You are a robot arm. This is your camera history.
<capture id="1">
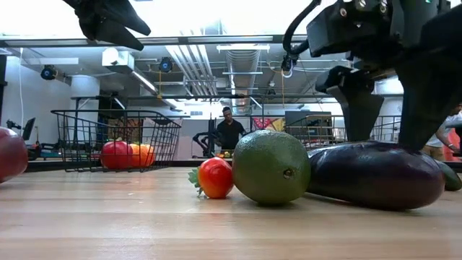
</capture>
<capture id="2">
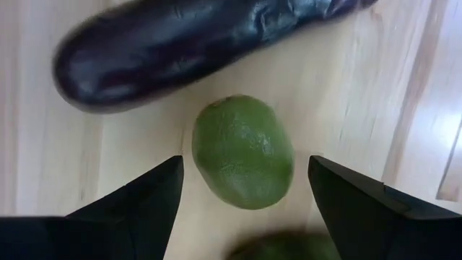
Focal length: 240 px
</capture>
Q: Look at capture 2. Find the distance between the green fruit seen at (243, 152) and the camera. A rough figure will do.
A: Looks like 10 cm.
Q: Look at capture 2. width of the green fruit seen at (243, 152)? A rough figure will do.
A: Around 4 cm across.
